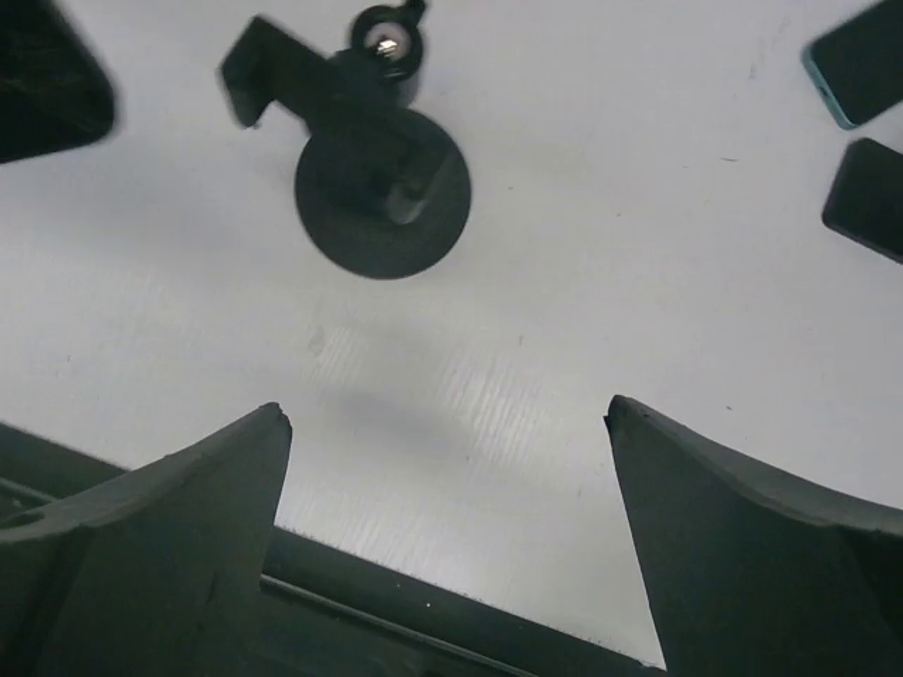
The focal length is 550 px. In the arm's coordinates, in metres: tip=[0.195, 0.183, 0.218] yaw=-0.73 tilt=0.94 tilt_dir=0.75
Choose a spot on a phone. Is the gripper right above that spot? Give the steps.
Phone: at (854, 64)
Spot straight below the gripper: (413, 391)
Gap right in the image ≈ 0.312 m
Gap up in the image ≈ 0.228 m
Image right, in the arm's axes = (cos(yaw), sin(yaw)) = (cos(-0.73), sin(-0.73)) = (0.745, -0.667)
Image up, in the arm's axes = (-sin(yaw), cos(yaw)) = (0.667, 0.745)
Move = gap right · image right + gap up · image up = 0.312 · (0.745, -0.667) + 0.228 · (0.667, 0.745) = (0.385, -0.038) m
Goal = tip + move = (0.195, 0.183) + (0.385, -0.038) = (0.580, 0.145) m
Length of the move = √(0.385² + (-0.038)²) = 0.387 m
Lined up (within 0.02 m)? 0.387 ≥ 0.02, so no
